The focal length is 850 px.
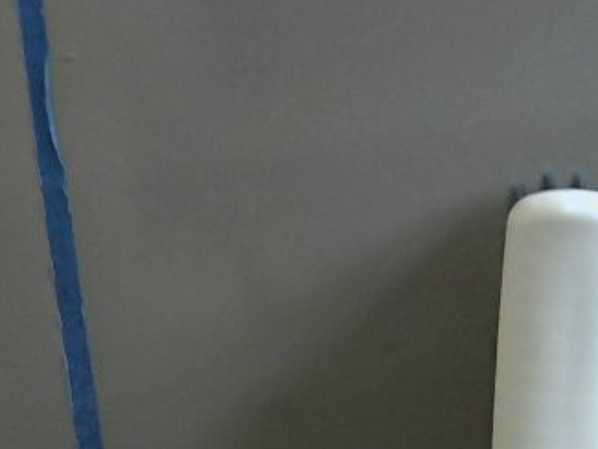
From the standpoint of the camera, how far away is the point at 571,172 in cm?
28.7

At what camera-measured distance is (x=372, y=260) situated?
303 mm

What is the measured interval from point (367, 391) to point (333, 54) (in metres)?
0.12

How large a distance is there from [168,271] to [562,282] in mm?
147

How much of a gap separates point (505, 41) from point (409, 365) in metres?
0.12

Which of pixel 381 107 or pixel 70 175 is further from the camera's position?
pixel 70 175

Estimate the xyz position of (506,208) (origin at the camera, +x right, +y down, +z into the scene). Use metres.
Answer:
(0.073, -0.006, 0.292)

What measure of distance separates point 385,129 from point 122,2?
105 millimetres

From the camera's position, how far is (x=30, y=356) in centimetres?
33.0

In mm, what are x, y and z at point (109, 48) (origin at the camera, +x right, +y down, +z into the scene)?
(-67, -63, 320)

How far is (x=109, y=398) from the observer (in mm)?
325

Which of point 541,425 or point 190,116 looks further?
point 190,116

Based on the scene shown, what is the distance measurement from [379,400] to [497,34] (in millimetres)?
136

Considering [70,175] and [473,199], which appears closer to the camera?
[473,199]

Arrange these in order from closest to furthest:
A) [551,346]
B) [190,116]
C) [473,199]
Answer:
[551,346] → [473,199] → [190,116]

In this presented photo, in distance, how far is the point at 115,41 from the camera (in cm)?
31.9

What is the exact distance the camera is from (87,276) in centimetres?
32.5

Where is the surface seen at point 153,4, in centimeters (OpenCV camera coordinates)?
(-5.1, -7.8, 31.6)

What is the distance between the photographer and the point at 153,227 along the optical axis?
1.046 ft

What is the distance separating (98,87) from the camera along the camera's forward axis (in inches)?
12.64

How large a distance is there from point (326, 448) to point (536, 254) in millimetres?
116

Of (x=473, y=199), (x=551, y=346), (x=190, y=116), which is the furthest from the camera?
(x=190, y=116)

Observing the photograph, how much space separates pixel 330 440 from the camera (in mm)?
308
